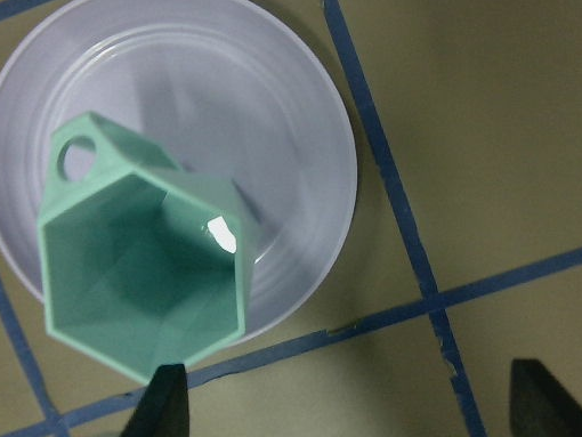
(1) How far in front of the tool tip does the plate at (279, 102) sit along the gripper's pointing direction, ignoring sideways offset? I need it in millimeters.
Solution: About 139 mm.
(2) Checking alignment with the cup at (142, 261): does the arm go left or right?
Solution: Left.
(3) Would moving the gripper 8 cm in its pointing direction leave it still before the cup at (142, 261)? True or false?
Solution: True.
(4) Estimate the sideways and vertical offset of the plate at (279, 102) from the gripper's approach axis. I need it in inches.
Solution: 1.1 in to the left, then 3.4 in up.
